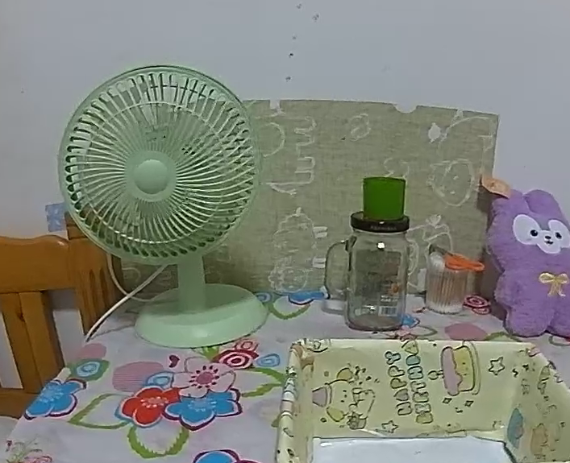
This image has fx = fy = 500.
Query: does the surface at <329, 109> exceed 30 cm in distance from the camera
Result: yes
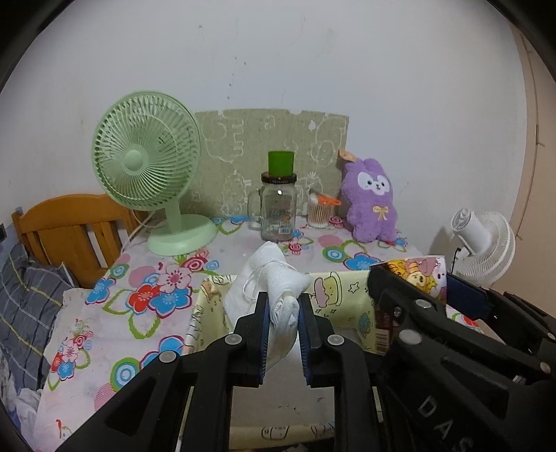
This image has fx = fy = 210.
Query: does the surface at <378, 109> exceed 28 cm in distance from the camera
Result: yes
